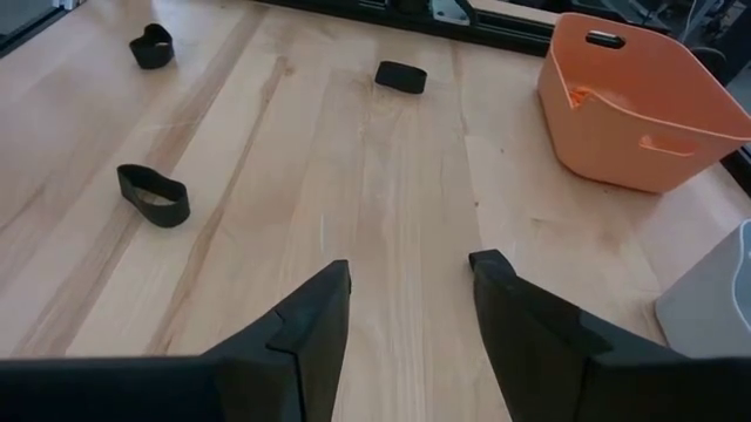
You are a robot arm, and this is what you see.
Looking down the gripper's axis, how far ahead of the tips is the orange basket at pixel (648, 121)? Around 20cm to go.
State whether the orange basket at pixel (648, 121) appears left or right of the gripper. Right, as far as I can tell.
